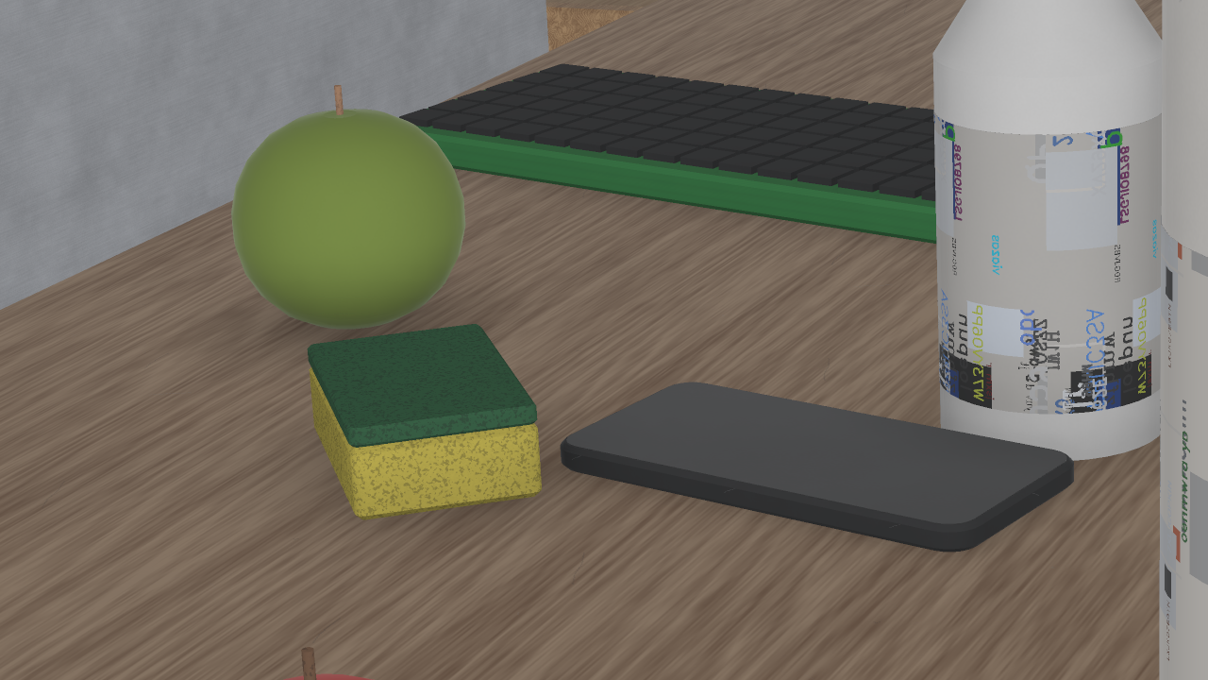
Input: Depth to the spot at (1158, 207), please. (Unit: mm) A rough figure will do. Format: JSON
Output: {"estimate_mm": 878}
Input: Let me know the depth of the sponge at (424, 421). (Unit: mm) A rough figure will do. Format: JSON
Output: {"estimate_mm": 864}
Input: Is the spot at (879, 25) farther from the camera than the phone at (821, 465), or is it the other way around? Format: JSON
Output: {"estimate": "spot at (879, 25)"}
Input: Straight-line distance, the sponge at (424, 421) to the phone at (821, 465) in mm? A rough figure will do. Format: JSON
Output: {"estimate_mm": 117}
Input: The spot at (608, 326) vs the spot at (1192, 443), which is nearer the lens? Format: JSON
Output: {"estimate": "spot at (1192, 443)"}
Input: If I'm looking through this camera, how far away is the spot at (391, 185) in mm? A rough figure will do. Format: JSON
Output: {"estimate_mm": 1011}
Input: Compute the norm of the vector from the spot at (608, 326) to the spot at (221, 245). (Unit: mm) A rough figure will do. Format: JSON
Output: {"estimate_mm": 200}
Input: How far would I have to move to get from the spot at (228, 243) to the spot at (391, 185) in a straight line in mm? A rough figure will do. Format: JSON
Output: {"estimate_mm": 171}
